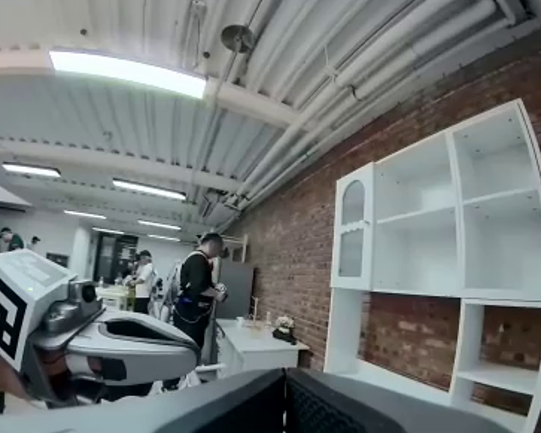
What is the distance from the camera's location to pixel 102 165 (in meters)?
3.201

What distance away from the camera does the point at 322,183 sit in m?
2.122

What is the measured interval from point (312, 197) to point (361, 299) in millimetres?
1235

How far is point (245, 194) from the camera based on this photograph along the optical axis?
137.45 inches

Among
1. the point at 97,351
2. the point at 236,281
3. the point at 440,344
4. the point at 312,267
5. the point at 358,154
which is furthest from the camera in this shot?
the point at 236,281

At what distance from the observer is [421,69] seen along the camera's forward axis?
1105 millimetres

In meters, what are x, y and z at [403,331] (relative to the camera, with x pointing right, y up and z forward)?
(0.724, -0.605, 0.999)

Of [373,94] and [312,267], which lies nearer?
[373,94]

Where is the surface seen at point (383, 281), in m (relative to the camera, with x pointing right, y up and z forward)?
(0.543, -0.301, 0.967)

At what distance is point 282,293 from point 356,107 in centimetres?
192.7

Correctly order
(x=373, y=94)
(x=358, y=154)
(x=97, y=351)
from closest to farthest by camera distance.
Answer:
(x=97, y=351) → (x=373, y=94) → (x=358, y=154)

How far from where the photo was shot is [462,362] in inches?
19.46

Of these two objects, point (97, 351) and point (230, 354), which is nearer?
point (97, 351)

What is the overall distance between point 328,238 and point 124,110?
8.627 ft

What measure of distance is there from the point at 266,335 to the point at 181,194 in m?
2.771

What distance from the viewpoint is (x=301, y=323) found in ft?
6.229

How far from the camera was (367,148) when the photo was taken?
5.405 feet

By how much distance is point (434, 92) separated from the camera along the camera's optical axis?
1.159 metres

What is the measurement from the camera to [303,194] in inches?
96.49

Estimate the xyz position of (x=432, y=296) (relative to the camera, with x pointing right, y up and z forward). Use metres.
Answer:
(0.809, -0.374, 0.910)

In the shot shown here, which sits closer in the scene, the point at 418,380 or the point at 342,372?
the point at 418,380

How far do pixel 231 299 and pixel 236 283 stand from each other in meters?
0.238

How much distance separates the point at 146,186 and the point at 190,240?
1.636m
